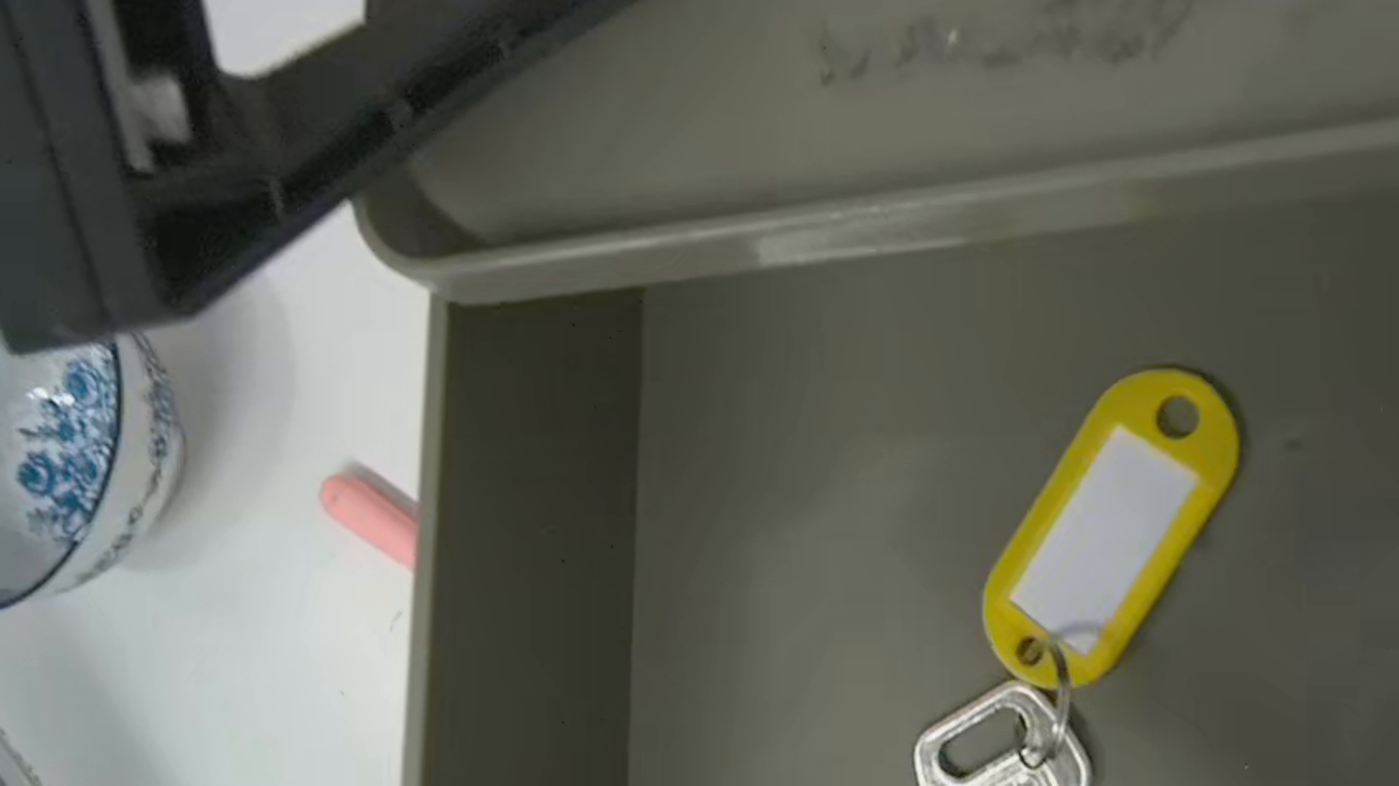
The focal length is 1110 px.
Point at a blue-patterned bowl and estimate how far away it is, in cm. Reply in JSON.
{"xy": [38, 438], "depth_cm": 45.2}
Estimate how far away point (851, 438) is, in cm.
22.0
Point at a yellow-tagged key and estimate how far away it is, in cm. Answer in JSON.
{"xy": [1128, 499], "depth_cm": 19.7}
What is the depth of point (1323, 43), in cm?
12.1
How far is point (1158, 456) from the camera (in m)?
0.20
